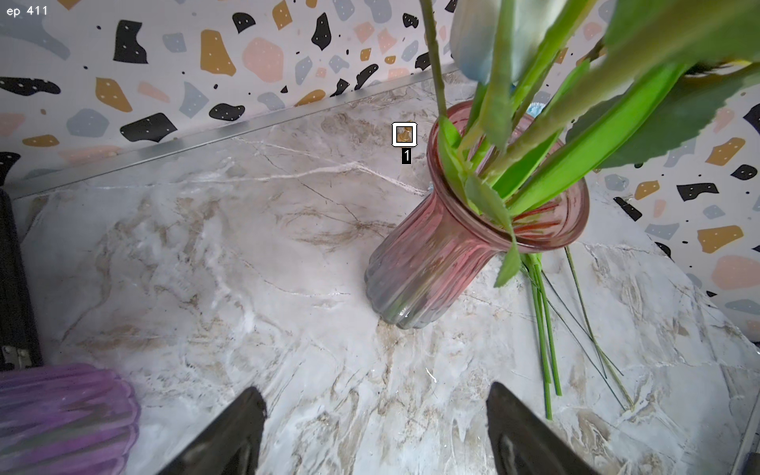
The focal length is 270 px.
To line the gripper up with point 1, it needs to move five centimetres right.
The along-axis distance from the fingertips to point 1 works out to forty centimetres.
